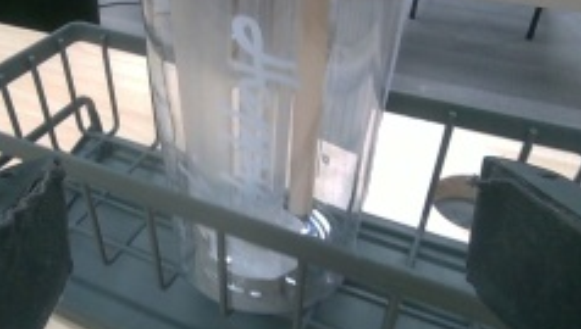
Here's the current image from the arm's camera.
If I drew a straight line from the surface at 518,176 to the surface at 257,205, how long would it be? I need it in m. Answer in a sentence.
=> The surface at 518,176 and the surface at 257,205 are 0.080 metres apart.
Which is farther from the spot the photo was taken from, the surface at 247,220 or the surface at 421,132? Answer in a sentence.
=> Between the surface at 247,220 and the surface at 421,132, the object deeper in the scene is the surface at 421,132.
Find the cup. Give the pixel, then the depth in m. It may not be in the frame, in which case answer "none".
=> 264,88, 0.136 metres
